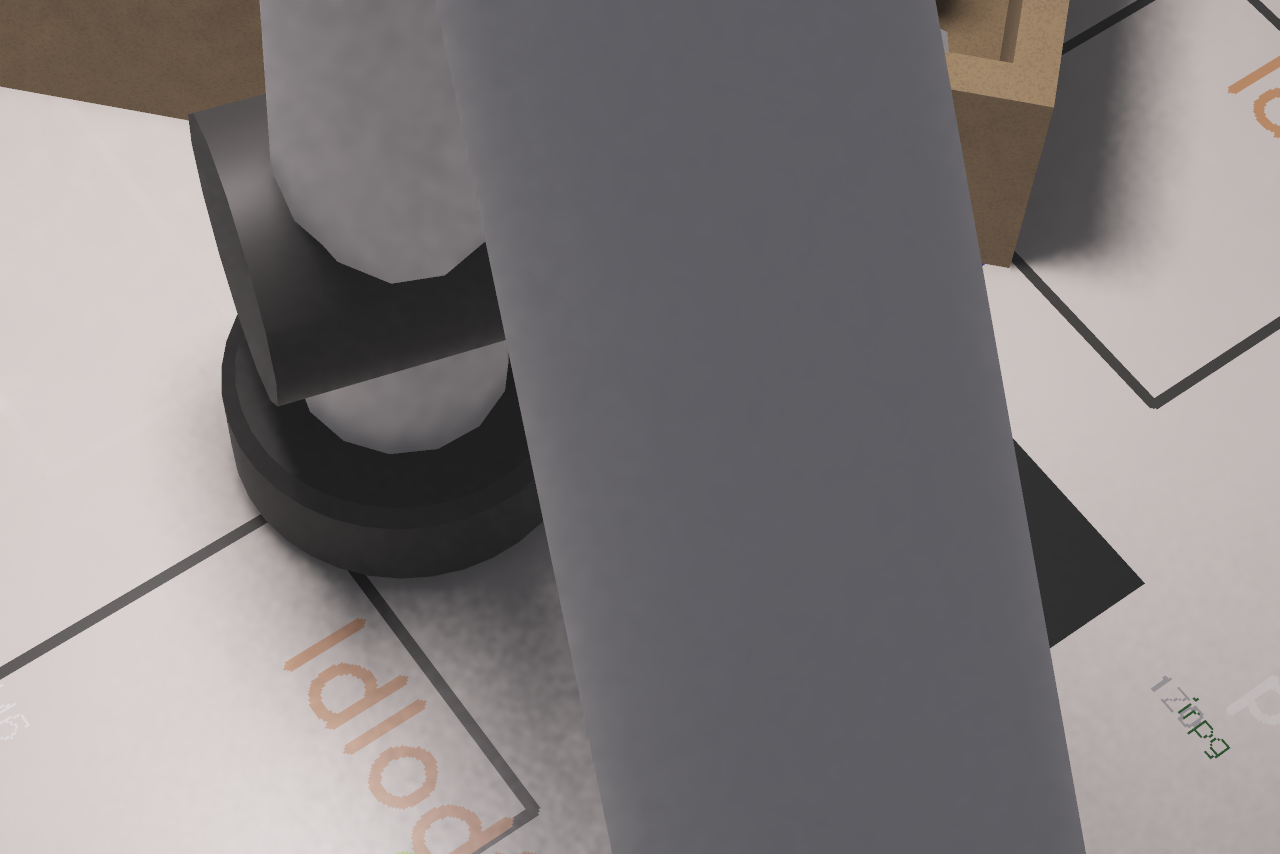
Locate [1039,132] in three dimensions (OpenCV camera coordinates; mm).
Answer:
(106, -78, 700)

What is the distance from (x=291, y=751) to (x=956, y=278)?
1.348 ft

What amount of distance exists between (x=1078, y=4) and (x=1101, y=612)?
0.208 m

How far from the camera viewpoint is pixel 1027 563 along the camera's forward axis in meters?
0.303

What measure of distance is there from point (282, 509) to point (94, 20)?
6.25 inches

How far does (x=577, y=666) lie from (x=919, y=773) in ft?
0.141

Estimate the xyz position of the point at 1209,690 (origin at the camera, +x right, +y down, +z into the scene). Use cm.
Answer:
(14.9, 6.9, 68.8)

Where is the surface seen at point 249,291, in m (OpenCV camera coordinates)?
(-0.090, -0.031, 0.605)

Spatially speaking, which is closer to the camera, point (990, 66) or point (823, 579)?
point (823, 579)

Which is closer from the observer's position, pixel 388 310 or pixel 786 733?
pixel 786 733

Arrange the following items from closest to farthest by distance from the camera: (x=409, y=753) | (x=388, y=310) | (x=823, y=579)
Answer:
(x=823, y=579) → (x=388, y=310) → (x=409, y=753)

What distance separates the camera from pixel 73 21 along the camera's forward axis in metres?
0.741

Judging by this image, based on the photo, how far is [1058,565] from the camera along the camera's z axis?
0.706 meters

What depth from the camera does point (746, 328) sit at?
279 millimetres

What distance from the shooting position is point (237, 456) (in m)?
0.693

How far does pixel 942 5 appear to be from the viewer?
0.799m

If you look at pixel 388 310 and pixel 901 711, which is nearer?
pixel 901 711

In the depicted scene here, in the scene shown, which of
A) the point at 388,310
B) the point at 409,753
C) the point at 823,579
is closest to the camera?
the point at 823,579

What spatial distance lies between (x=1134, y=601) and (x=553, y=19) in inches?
17.91

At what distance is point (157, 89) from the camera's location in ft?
2.497

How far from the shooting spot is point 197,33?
0.735 metres

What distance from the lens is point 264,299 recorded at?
59.3 centimetres

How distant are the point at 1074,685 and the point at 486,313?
0.625 ft
